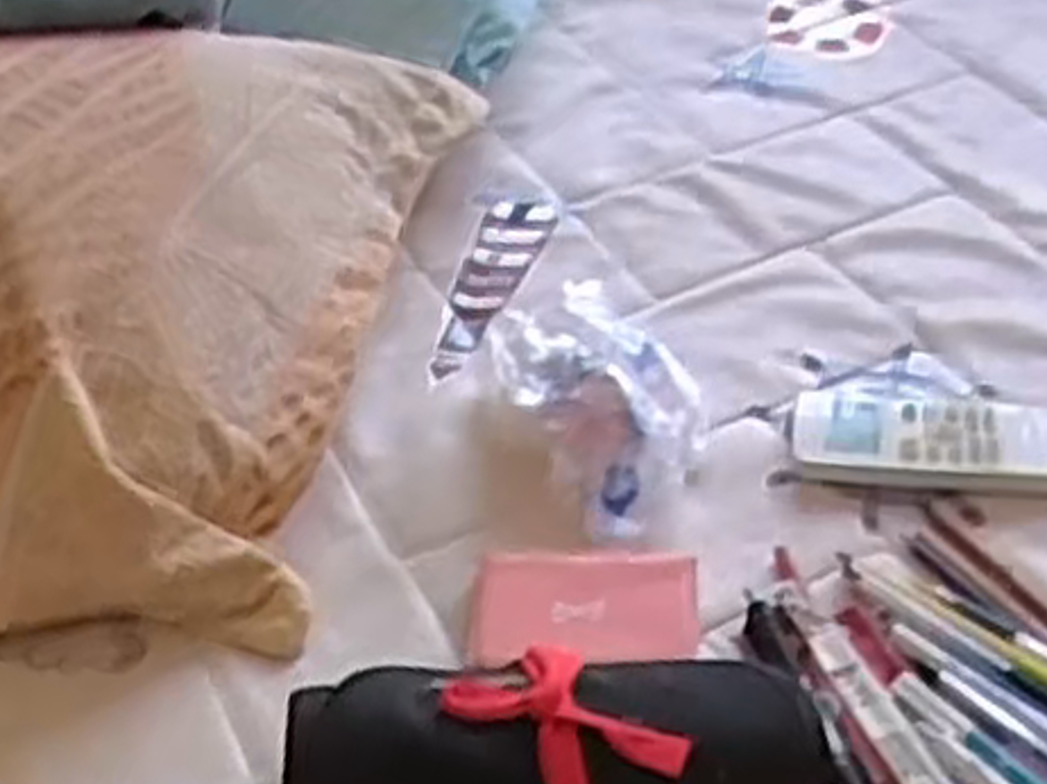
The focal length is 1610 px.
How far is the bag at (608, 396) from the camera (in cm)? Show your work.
Edge pixels: (508, 308), (657, 528)
Actual span ≈ 13.3 cm
Apparent span = √((657 − 508)² + (528 − 308)²) = 266 px
Distance = focal length × actual span ÷ apparent span = 1610 × 13.3 ÷ 266 = 80.5 cm
